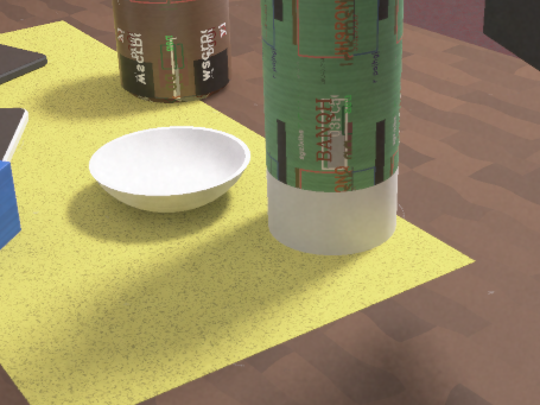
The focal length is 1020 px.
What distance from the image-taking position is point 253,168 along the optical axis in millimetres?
677

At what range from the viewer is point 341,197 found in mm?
557

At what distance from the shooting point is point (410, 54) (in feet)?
2.84

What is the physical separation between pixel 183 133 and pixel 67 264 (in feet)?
0.47

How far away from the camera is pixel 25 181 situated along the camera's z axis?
67.0 cm

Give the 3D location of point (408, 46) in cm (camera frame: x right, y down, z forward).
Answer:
(12.0, -13.5, 88.2)

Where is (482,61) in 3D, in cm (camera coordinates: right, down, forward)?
(17.6, -11.7, 84.5)

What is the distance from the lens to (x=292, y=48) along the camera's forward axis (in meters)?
0.52

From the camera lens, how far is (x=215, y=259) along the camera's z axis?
0.57 metres

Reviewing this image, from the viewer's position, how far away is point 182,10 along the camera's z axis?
74.5cm

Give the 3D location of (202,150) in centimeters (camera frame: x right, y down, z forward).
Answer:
(-4.5, -3.5, 67.1)

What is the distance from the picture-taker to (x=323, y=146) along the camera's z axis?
54.4 cm

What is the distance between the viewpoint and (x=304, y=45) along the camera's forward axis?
1.707 ft
